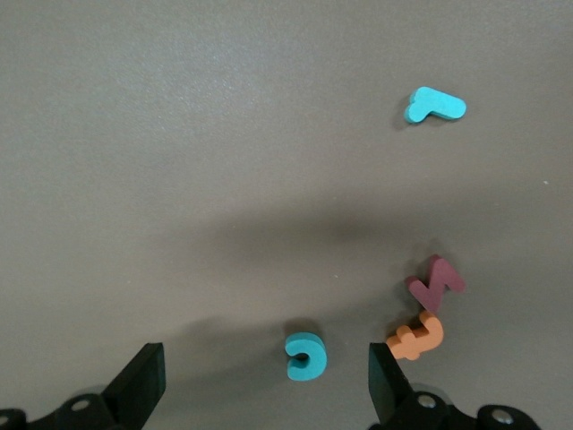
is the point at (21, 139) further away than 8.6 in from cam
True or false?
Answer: false
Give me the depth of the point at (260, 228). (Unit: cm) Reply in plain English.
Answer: The point at (260, 228) is at a depth of 17.8 cm.
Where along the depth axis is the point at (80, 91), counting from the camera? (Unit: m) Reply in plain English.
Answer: Looking through the camera, the point at (80, 91) is about 0.165 m away.
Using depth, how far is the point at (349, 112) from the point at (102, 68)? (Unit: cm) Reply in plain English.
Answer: As the crow flies, the point at (349, 112) to the point at (102, 68) is 12.0 cm.
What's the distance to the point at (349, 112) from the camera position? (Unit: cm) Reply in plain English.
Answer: The point at (349, 112) appears at a camera distance of 16.9 cm.
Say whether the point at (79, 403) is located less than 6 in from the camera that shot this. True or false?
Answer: true
